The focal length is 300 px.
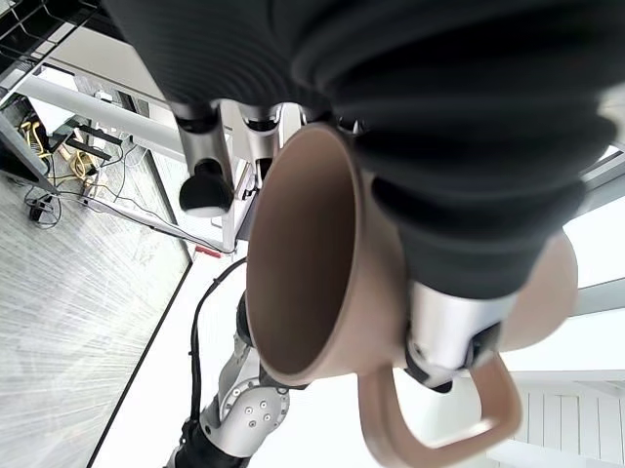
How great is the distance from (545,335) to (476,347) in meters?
0.068

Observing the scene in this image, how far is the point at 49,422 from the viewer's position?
162.8cm

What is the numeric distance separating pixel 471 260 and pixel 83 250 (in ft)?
5.728

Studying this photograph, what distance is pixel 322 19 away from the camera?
46mm

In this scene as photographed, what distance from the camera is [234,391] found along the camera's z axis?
0.237 m

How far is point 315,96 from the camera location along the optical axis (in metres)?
0.088

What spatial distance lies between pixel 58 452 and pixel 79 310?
106.1 cm

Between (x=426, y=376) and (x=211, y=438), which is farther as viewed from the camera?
(x=211, y=438)

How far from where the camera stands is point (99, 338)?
1851 millimetres

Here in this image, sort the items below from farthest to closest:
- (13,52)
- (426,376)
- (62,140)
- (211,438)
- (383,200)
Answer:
(62,140) → (13,52) → (211,438) → (426,376) → (383,200)

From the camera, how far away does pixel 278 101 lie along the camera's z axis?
0.291ft

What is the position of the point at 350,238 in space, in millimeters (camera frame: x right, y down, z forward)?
(17, -7, 148)

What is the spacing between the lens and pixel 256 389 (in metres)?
0.239

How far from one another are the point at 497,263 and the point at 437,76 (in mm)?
36

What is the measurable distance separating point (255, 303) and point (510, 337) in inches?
4.03

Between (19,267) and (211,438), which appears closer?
(211,438)

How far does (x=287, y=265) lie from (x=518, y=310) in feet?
0.314

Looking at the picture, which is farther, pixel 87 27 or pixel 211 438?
pixel 87 27

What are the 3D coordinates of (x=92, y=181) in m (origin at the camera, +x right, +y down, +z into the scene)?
(-0.931, -0.295, 1.253)

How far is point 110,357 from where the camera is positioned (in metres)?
2.091

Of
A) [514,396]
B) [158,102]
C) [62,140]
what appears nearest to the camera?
[514,396]

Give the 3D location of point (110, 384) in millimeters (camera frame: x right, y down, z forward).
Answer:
(-1536, 992, 2255)

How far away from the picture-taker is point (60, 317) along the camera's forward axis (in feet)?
4.636
